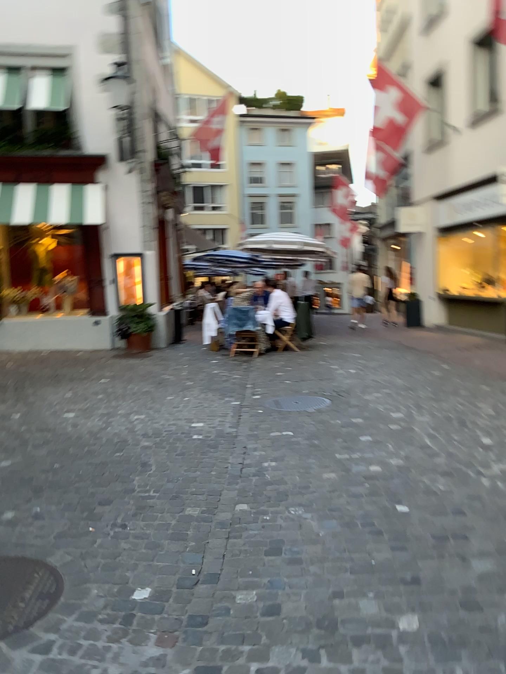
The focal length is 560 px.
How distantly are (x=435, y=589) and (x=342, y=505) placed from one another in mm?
915

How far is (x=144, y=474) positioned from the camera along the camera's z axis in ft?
12.7

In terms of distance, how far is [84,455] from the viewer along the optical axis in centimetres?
421

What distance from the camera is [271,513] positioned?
3186mm

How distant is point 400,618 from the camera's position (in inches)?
85.3

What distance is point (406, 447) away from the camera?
13.8 ft

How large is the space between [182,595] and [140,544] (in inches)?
20.3

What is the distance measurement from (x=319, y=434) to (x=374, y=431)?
46 cm

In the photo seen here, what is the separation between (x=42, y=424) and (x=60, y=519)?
205 cm

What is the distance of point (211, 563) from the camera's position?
8.71 feet

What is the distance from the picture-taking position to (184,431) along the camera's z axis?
4859mm

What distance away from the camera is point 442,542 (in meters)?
2.75

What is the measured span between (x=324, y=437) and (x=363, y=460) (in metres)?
0.66

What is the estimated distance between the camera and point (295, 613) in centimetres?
224

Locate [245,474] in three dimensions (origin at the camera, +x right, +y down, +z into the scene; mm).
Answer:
(-47, 999, 3859)

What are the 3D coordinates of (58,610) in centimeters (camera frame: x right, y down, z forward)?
(-79, 114, 226)

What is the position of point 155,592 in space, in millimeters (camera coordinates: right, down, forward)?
(-416, 1135, 2408)
